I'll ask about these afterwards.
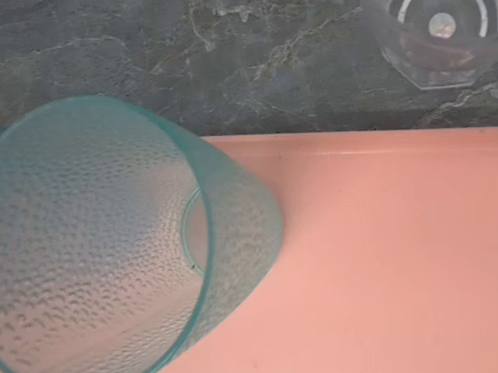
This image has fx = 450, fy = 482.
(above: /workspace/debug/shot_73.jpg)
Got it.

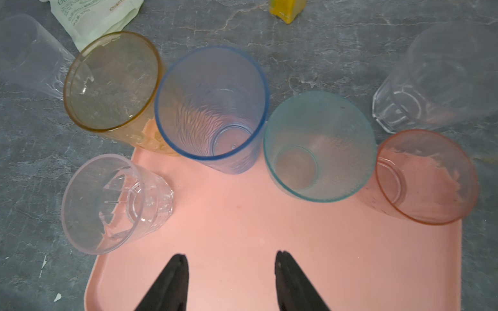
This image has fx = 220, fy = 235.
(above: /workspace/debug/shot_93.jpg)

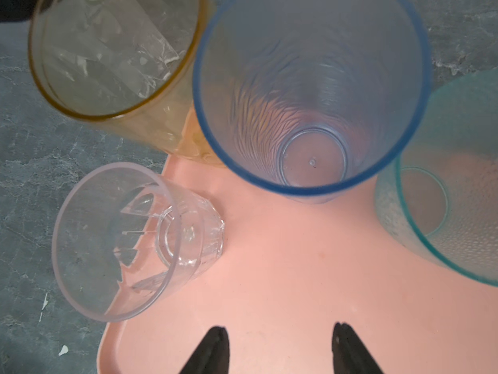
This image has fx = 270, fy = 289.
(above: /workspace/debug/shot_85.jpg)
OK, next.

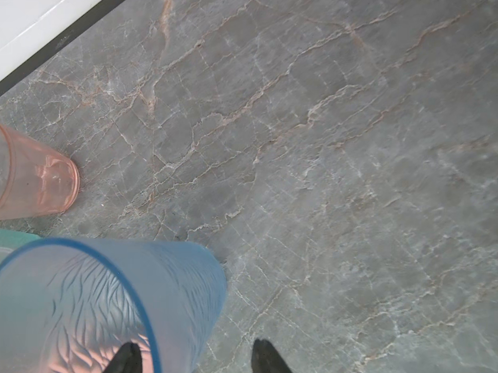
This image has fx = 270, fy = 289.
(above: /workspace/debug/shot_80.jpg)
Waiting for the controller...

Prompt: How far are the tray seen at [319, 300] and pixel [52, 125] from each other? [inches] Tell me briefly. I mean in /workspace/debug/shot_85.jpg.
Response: About 12.6 in apart.

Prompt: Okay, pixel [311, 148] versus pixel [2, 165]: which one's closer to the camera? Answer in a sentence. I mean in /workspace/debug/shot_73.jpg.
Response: Pixel [2, 165] is closest.

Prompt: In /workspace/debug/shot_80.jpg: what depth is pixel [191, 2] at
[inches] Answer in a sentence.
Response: It's about 9.7 in away.

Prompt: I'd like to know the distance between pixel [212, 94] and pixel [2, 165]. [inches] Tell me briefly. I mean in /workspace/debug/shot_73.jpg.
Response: approx 5.0 in

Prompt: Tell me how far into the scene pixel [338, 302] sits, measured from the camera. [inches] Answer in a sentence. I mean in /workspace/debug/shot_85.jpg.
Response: The depth is 8.1 in.

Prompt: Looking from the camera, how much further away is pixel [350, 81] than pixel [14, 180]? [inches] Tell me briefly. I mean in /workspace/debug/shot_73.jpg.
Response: Looks like 3.0 in.

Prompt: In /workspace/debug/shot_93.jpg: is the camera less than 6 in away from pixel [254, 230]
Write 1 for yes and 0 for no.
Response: 0

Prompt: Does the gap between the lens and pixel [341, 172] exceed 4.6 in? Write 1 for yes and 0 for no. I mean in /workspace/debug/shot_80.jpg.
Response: 1

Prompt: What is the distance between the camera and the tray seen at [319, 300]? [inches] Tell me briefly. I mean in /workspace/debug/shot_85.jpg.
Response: Maybe 8.3 in.

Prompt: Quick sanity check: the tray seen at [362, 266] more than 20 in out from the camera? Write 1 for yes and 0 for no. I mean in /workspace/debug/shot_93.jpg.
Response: 0

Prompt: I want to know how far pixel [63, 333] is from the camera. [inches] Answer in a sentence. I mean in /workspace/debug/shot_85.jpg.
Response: I'd estimate 10.8 in.

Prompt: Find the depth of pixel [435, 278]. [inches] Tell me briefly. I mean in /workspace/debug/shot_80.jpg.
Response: Close to 7.7 in.

